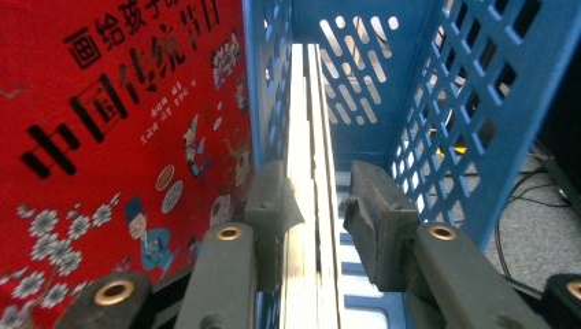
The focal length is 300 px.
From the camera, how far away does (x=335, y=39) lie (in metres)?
0.20

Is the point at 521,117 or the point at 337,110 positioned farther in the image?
the point at 337,110

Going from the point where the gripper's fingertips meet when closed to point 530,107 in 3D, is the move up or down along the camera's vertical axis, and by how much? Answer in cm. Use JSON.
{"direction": "up", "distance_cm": 2.3}

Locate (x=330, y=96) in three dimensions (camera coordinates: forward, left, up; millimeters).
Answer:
(229, -31, 52)

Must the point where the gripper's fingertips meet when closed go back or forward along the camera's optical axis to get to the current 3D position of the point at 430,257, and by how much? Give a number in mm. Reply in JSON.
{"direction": "back", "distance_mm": 51}

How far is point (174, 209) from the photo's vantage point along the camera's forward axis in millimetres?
142

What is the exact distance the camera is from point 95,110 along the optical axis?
0.09 meters

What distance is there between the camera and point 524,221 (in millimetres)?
1019

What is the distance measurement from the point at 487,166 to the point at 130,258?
14.0 cm

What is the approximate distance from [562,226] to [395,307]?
1.18m

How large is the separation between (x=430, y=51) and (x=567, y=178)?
1.31 metres

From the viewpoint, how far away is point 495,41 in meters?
0.11

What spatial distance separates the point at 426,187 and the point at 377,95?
87 millimetres

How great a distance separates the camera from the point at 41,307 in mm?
86

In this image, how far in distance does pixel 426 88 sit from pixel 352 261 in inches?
5.18

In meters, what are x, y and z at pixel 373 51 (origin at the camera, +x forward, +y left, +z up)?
(0.202, -0.056, 0.077)

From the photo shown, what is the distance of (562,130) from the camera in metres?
1.12

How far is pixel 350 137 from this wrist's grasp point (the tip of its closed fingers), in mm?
155

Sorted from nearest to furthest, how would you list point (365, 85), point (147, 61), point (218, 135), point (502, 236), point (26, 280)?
point (26, 280) → point (147, 61) → point (218, 135) → point (365, 85) → point (502, 236)

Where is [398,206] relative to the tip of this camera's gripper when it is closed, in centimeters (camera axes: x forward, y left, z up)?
(-3.8, -1.8, -0.4)

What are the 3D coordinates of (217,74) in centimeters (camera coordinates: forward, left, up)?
(15.7, 3.9, 4.8)

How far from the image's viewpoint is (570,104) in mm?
1098

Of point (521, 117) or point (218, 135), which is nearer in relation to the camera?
point (521, 117)

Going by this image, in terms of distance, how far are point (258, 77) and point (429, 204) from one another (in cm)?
12.4

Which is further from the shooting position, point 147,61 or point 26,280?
point 147,61

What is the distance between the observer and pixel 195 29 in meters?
0.13

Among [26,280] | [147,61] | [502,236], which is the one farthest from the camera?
[502,236]
